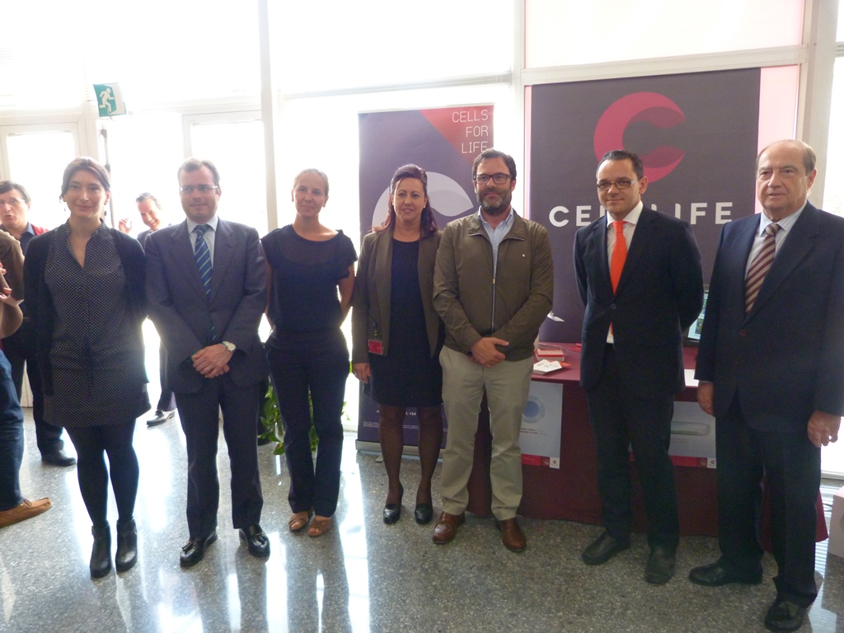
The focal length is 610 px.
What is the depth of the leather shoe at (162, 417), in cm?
475.1
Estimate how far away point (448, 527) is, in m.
2.824
